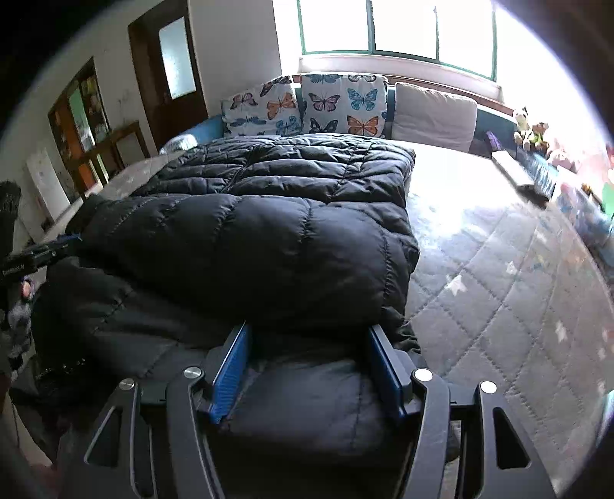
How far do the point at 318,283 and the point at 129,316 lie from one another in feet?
0.399

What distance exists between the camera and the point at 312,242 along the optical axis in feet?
0.389

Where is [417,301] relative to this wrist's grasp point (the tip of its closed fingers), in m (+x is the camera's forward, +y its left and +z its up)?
(0.041, -0.086, 0.009)

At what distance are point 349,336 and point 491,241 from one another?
224 millimetres

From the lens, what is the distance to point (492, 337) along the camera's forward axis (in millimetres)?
132

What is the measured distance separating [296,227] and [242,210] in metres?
0.037

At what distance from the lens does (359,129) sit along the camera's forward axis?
1397mm

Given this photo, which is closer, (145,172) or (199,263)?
(199,263)

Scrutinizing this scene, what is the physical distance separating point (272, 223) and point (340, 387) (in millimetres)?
90

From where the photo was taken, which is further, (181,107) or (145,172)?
(181,107)

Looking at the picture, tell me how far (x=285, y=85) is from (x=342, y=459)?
6.388 feet

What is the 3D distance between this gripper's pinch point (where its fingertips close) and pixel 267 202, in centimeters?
8.1

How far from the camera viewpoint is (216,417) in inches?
2.42

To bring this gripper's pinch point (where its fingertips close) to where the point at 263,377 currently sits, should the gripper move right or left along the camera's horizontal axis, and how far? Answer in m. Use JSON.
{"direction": "left", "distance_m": 0.022}

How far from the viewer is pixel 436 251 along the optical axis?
20.6cm

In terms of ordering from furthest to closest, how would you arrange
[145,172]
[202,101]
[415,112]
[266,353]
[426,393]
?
[202,101] → [415,112] → [145,172] → [266,353] → [426,393]

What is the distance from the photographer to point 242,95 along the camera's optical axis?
1.451 metres

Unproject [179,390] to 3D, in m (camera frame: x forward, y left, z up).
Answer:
(0.061, 0.042, -0.040)

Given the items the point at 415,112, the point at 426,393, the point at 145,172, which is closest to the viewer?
the point at 426,393

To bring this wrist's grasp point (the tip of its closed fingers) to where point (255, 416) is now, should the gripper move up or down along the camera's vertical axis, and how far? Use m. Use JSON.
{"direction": "down", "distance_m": 0.025}

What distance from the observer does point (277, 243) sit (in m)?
0.122

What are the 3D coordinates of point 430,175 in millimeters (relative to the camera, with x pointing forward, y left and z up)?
(318, -196, 144)

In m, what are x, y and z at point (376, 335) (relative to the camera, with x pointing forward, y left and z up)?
(0.102, -0.032, -0.032)

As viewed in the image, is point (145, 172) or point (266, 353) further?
point (145, 172)

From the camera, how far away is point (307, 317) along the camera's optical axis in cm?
11.7

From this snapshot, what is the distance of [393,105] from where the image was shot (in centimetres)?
132.5
